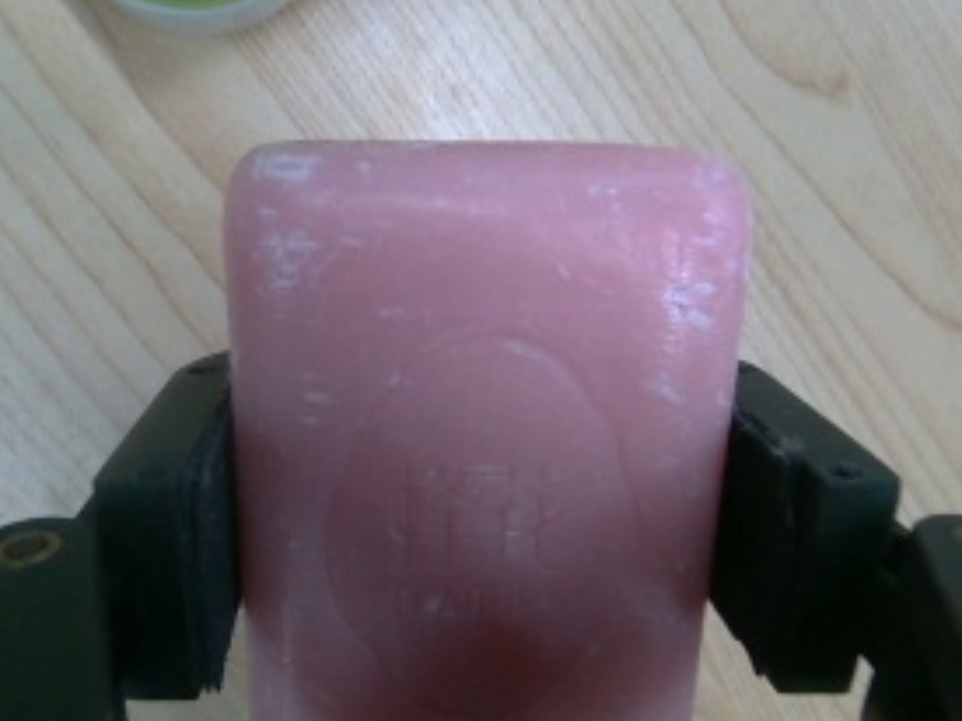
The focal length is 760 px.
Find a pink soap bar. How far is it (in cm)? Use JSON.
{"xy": [487, 288], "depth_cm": 6.8}
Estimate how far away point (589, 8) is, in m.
0.14
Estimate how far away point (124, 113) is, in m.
0.14
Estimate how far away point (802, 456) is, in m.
0.07
